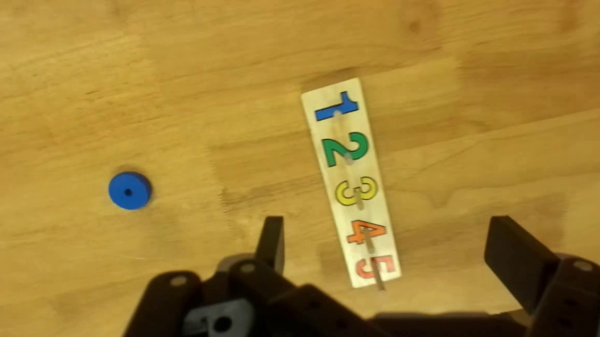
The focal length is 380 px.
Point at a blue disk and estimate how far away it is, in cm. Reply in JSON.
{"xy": [129, 189], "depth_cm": 37.7}
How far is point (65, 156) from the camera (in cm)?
36.3
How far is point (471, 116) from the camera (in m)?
0.361
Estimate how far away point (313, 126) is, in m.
0.357
